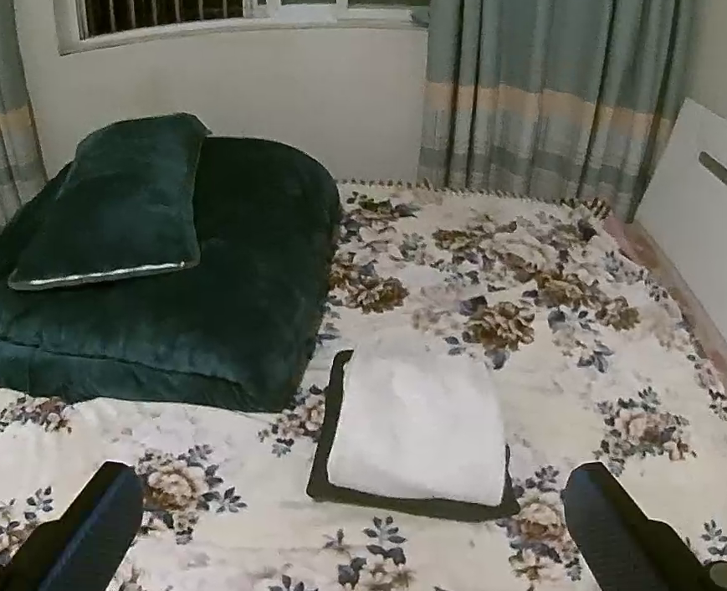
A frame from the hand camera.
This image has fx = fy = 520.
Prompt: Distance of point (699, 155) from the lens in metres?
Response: about 1.26 m

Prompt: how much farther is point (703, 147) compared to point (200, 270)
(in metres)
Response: about 0.35 m

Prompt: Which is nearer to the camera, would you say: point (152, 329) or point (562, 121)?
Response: point (152, 329)

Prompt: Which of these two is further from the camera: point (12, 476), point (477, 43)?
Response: point (477, 43)

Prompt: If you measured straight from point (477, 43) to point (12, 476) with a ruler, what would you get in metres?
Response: about 1.61 m

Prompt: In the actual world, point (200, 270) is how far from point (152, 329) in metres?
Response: about 0.14 m

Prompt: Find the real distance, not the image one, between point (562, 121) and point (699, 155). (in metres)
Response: about 0.47 m

